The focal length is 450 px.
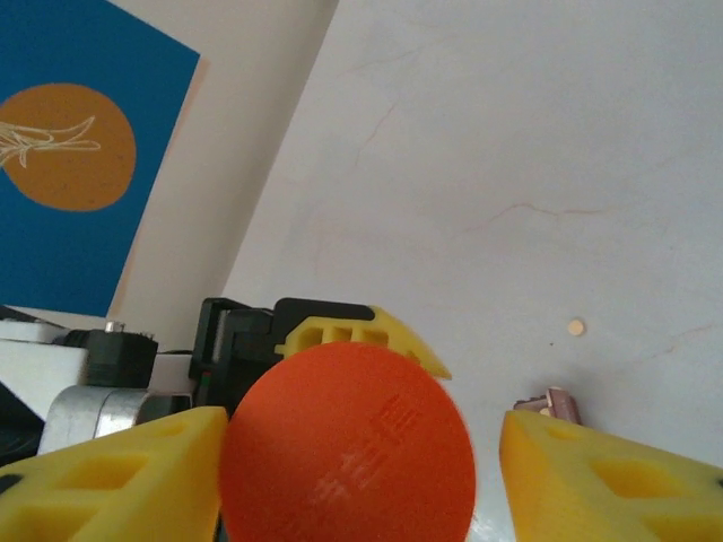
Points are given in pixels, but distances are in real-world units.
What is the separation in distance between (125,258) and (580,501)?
70.2 centimetres

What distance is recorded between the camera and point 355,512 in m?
0.079

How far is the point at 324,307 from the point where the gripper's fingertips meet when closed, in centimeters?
8.1

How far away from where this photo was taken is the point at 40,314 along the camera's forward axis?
1.987ft

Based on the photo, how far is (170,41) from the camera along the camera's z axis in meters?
0.595

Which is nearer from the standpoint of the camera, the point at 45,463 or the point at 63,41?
the point at 45,463

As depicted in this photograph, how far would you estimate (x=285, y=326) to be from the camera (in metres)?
0.170

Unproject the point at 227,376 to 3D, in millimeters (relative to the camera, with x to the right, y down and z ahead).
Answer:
(-51, 41, 172)

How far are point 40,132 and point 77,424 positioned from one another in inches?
22.81

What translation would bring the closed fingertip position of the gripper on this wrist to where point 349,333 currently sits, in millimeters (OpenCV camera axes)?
(-5, -10, 75)

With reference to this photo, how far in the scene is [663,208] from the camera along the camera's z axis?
30.1 centimetres

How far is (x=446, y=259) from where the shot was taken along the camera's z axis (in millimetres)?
416

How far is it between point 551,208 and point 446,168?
0.119 meters

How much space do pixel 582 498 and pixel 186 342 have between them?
30.61 inches

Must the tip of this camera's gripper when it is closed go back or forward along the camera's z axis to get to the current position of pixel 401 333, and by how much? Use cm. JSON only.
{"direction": "forward", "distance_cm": 7.3}

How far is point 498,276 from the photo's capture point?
37.5 cm

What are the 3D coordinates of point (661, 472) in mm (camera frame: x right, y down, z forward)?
(46, 31, 67)

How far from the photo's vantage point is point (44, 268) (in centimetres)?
59.1

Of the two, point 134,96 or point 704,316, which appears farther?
point 134,96

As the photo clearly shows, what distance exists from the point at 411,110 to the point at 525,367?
302 mm

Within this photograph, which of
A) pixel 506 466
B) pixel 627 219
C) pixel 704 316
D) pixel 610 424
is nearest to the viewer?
pixel 506 466

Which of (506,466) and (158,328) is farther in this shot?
(158,328)

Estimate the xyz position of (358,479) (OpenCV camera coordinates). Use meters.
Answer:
(0.000, 0.038, 0.080)

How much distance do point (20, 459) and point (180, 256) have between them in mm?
566

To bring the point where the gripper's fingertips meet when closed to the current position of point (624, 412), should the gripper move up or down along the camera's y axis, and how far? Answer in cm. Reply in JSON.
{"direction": "down", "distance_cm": 6.0}

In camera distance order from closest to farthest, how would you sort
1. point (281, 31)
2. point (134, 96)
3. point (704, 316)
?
point (704, 316)
point (134, 96)
point (281, 31)

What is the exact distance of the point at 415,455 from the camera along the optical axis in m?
0.082
